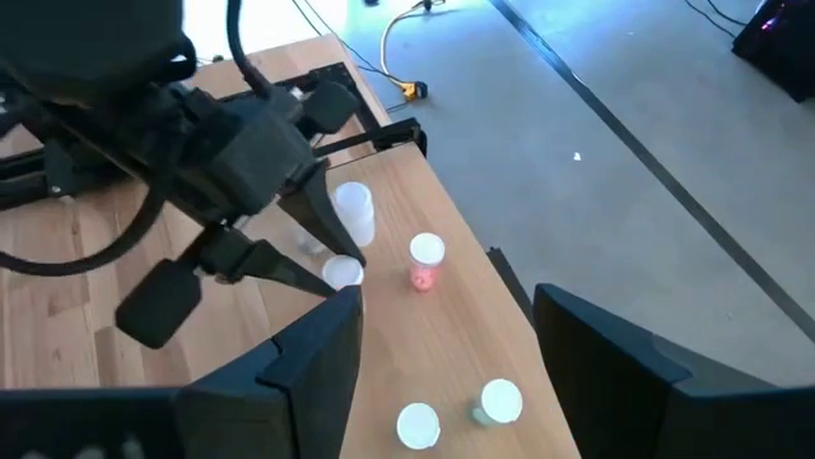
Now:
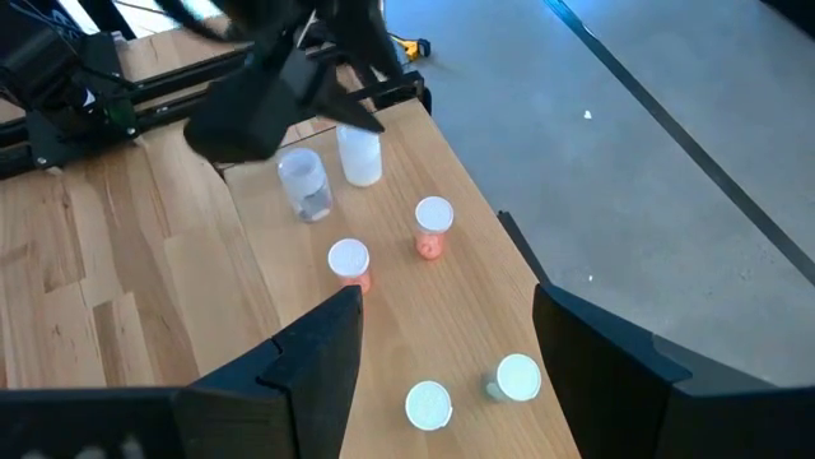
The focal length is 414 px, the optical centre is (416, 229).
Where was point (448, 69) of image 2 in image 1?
[443, 109]
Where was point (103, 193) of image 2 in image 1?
[112, 221]
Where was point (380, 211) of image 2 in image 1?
[376, 244]
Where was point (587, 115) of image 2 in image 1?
[577, 157]
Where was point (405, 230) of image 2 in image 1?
[399, 262]
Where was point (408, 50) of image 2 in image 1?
[405, 91]
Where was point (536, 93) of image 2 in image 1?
[528, 136]
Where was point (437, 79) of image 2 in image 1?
[432, 118]
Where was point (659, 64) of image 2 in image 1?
[644, 111]
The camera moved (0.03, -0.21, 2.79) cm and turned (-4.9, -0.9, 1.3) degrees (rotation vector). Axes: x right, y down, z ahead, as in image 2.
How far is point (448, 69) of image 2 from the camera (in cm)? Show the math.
Same point in image 1: (443, 109)
Lens distortion: small
With the camera's turn undone = (443, 109) rotated by (4.9, 0.9, -1.3) degrees = (447, 69)
Parallax in x = 447 - 448 = -1 px, too small to triangulate
Depth: about 177.1 cm
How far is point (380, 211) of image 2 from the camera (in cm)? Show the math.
Same point in image 1: (376, 244)
Lens distortion: small
With the camera's turn undone = (376, 244) rotated by (4.9, 0.9, -1.3) degrees = (382, 209)
Parallax in x = 382 - 380 = 2 px, too small to triangulate
Depth: about 35.7 cm
